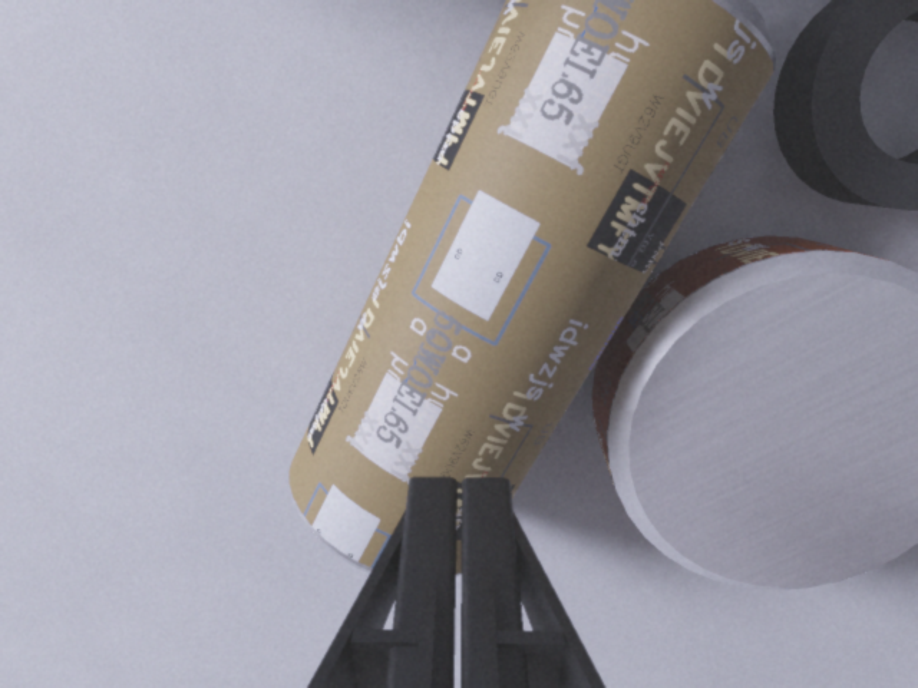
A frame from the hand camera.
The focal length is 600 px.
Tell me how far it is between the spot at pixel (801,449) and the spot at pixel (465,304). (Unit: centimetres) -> about 8.5 cm
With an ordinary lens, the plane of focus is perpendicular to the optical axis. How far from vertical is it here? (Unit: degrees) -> about 73 deg
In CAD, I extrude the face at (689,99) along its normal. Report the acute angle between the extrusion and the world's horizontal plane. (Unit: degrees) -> about 68 deg
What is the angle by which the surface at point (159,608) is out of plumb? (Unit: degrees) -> about 90 deg
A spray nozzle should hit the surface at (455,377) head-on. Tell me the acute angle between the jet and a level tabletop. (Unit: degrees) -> about 84 deg
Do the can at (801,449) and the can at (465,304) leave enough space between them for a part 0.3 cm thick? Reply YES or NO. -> YES
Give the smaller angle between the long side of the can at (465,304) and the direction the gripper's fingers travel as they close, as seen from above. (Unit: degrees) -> about 64 deg
